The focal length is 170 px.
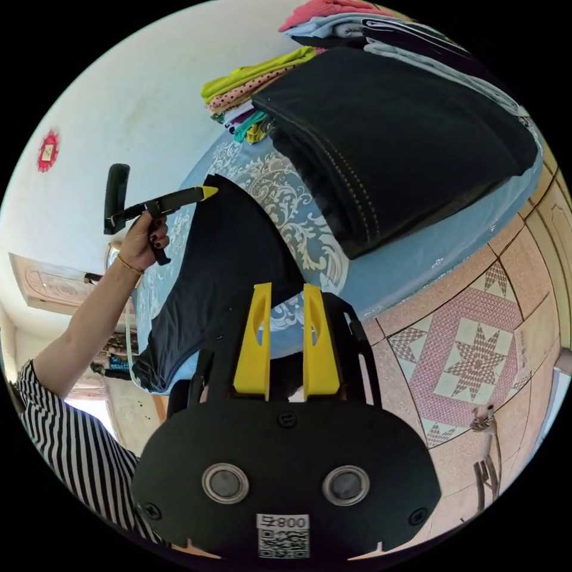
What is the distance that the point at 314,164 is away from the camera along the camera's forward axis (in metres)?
0.142

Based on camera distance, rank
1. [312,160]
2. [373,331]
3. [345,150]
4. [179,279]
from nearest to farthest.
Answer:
[345,150]
[312,160]
[179,279]
[373,331]

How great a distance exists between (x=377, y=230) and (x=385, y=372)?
2.799ft

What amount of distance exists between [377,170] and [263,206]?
0.928ft

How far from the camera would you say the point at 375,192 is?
3.69 inches

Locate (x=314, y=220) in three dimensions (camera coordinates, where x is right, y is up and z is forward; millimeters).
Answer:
(43, 115, 256)

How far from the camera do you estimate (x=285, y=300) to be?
26.8 centimetres

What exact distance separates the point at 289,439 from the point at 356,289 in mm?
218

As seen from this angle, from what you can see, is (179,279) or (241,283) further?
(179,279)

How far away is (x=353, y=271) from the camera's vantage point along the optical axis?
219 mm

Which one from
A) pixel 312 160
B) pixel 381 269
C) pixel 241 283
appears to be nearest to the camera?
pixel 312 160

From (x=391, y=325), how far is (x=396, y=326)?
2.4cm

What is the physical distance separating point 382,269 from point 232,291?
0.281 meters

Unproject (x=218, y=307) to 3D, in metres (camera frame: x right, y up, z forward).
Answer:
(-0.157, -0.036, 0.359)

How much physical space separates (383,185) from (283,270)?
0.642 ft

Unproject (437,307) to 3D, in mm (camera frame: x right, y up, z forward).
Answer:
(700, -74, 590)

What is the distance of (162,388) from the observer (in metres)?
0.589

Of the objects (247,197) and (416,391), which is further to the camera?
(416,391)

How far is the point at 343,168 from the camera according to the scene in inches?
3.78

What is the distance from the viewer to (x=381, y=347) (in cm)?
72.8

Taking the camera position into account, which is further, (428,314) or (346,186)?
(428,314)

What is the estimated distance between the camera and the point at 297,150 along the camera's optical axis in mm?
160

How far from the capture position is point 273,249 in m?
0.288
